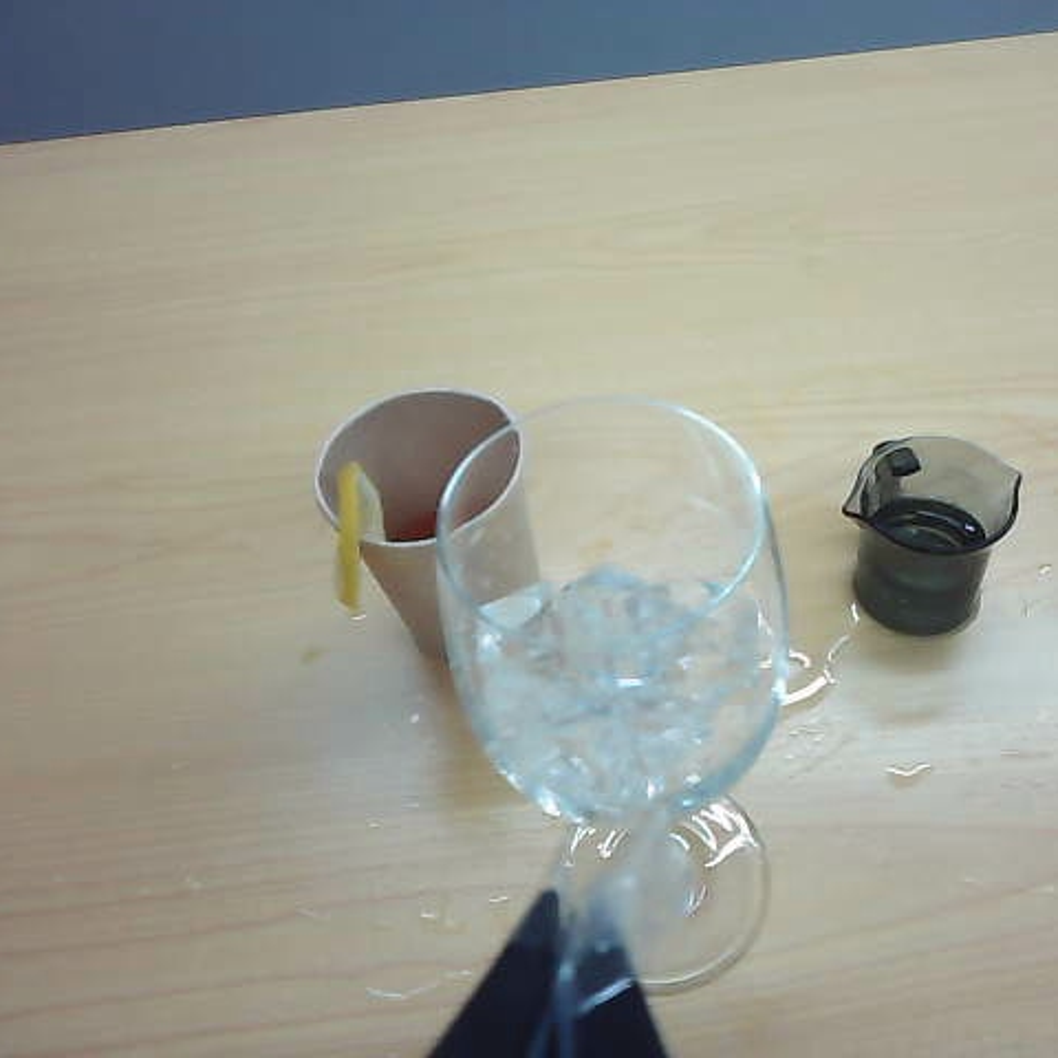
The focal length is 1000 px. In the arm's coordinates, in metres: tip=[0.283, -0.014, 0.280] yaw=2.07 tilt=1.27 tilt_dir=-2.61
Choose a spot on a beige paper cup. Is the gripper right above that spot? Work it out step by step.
Beige paper cup: at (411, 439)
Where the gripper would land: below the image
Offset right in the image ~ -0.108 m
Offset up in the image ~ 0.251 m
Image right, in the arm's axes = (cos(yaw), sin(yaw)) = (cos(2.07), sin(2.07)) = (-0.479, 0.878)
Image up, in the arm's axes = (-sin(yaw), cos(yaw)) = (-0.878, -0.479)
Move = offset right * image right + offset up * image up = -0.108 * (-0.479, 0.878) + 0.251 * (-0.878, -0.479) = (-0.169, -0.215) m
Target = tip + move = (0.283, -0.014) + (-0.169, -0.215) = (0.114, -0.229) m
Length of the move = sqrt((-0.169)**2 + (-0.215)**2) = 0.273 m
Lined up (within 0.02 m)? 0.273 >= 0.02, so no
